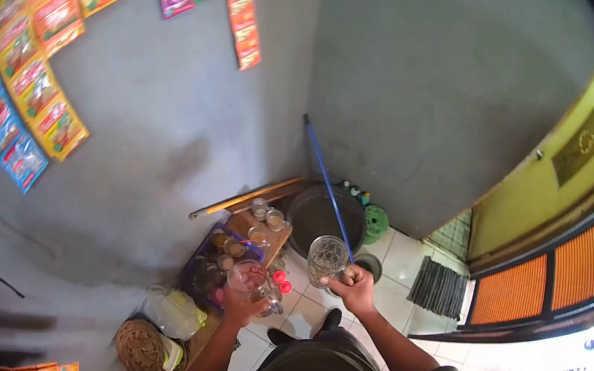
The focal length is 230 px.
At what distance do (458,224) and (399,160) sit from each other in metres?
1.30

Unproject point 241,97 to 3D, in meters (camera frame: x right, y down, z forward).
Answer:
(-0.186, -0.296, 0.712)

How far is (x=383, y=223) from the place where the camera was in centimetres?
154.7

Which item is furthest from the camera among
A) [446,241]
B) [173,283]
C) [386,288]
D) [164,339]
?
[446,241]

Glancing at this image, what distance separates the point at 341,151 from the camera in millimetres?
1401

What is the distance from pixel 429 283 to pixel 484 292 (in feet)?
1.74

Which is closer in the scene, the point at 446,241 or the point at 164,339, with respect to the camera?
the point at 164,339

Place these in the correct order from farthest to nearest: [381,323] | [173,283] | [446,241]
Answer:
1. [446,241]
2. [173,283]
3. [381,323]

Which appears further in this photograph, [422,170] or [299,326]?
[299,326]

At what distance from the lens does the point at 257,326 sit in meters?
1.24

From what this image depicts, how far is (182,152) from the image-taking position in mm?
595

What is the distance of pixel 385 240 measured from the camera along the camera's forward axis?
1.63 meters

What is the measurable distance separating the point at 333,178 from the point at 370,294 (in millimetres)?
1232

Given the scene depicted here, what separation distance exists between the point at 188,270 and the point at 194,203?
0.40 meters

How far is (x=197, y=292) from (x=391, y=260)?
135.6 centimetres

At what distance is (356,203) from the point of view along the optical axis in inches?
56.85

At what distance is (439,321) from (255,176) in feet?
5.75

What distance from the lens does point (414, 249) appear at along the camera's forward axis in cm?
160.5

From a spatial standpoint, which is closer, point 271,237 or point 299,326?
point 271,237

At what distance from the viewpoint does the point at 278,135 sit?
118.2 centimetres

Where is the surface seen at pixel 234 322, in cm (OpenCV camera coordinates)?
(-12.1, 26.8, 37.8)

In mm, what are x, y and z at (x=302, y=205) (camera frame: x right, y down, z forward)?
(41, 135, 1554)

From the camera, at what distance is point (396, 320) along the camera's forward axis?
4.360ft
